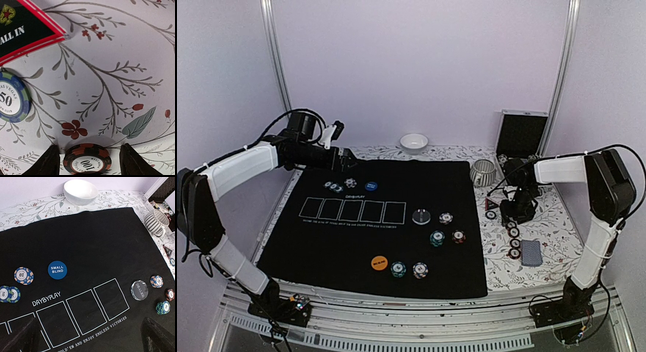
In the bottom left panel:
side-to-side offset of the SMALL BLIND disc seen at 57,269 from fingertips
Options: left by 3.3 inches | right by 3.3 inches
left by 3.3 inches

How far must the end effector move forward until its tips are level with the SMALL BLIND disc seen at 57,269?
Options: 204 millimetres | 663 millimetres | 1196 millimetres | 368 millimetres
204 millimetres

